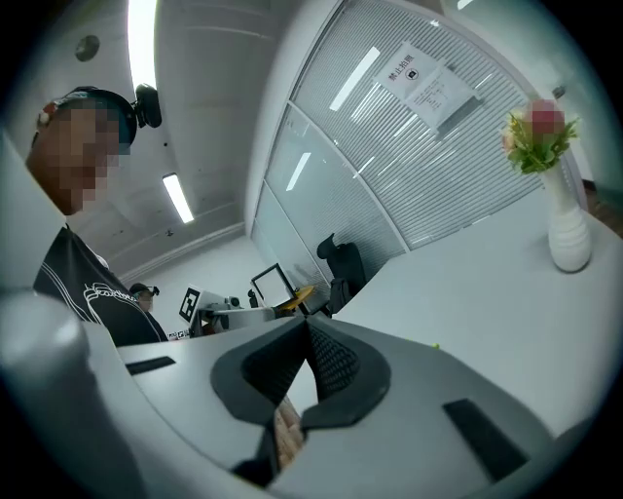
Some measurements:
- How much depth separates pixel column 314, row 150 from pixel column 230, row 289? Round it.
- 2.3 meters.
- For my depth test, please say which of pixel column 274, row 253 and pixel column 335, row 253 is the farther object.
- Pixel column 274, row 253.
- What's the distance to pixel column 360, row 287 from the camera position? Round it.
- 1.1 meters.
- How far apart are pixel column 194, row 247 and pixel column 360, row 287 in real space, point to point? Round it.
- 4.1 meters.
